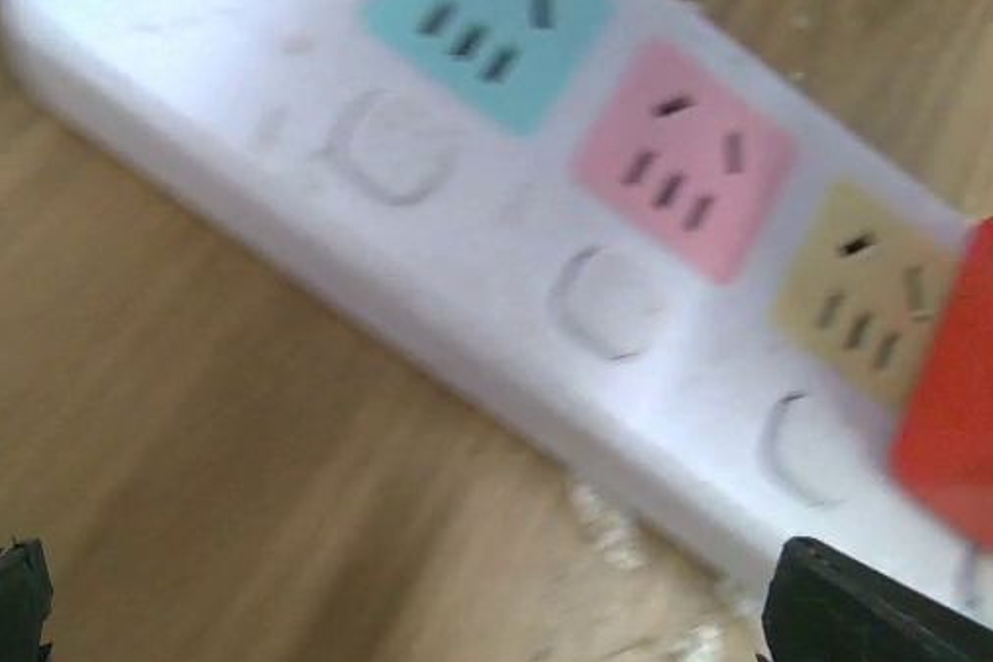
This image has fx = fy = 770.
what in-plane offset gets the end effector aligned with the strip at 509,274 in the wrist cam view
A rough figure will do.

Right: 2 centimeters, up: 3 centimeters

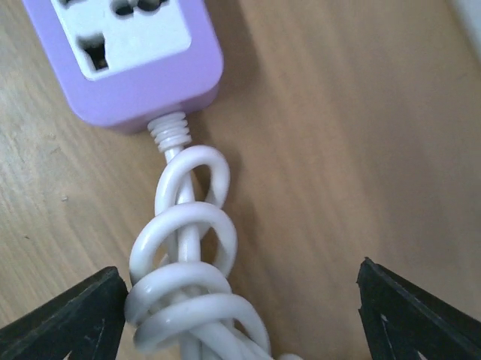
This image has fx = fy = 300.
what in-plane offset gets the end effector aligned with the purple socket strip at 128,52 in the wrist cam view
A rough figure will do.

Left: 3 centimeters, up: 7 centimeters

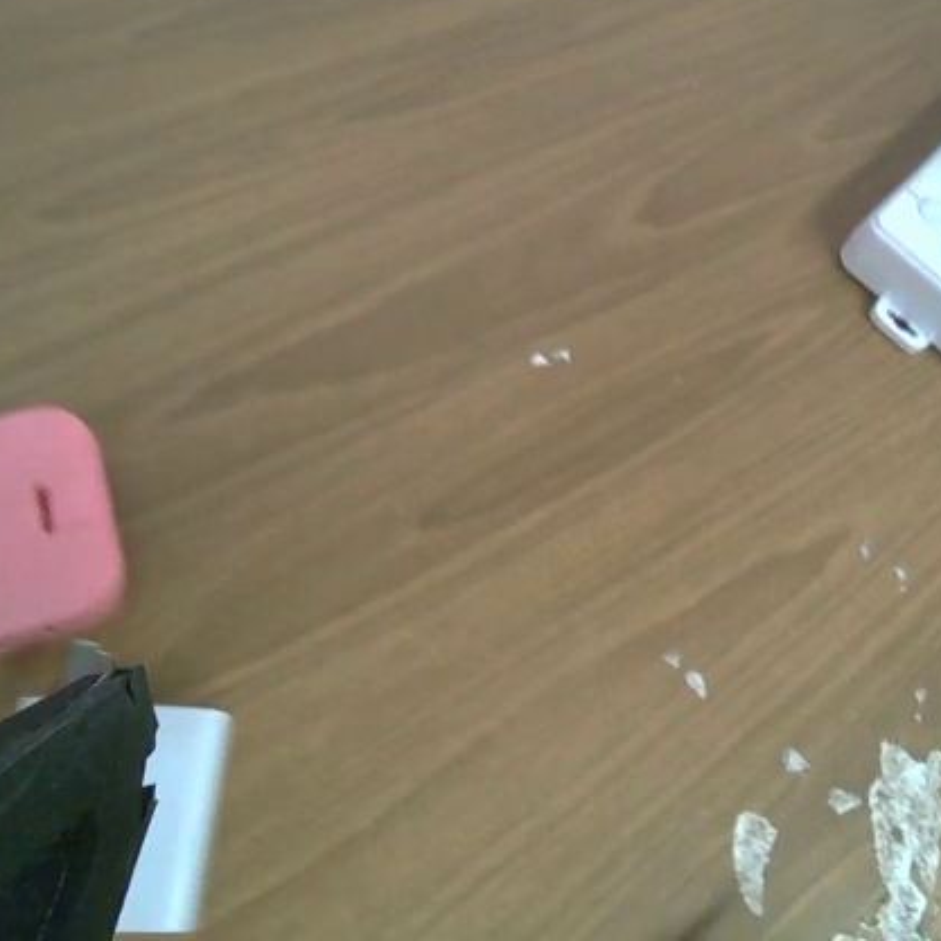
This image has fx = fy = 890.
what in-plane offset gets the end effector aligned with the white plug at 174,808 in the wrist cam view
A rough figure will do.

Left: 9 centimeters, down: 11 centimeters

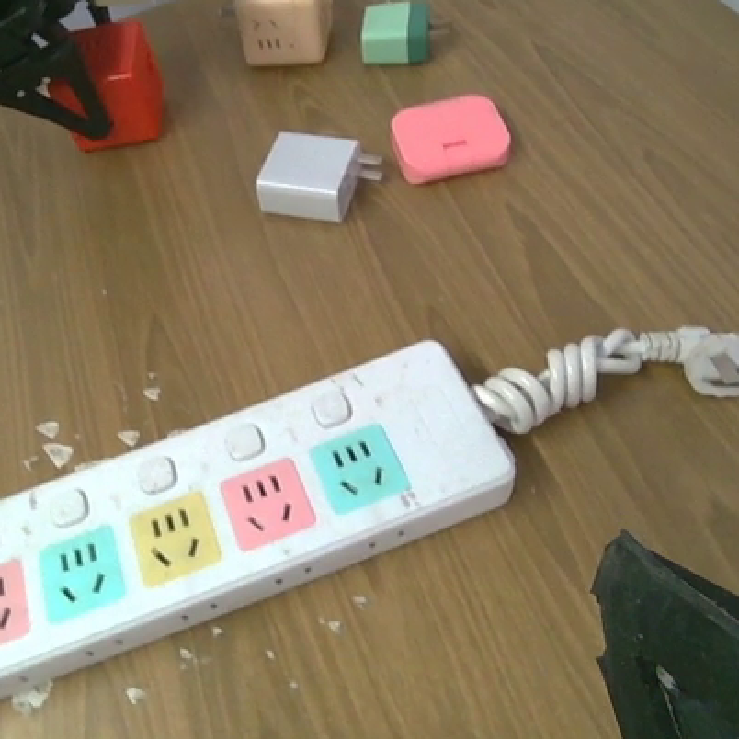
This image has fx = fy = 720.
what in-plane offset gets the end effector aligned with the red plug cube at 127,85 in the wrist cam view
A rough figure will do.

Left: 9 centimeters, up: 2 centimeters

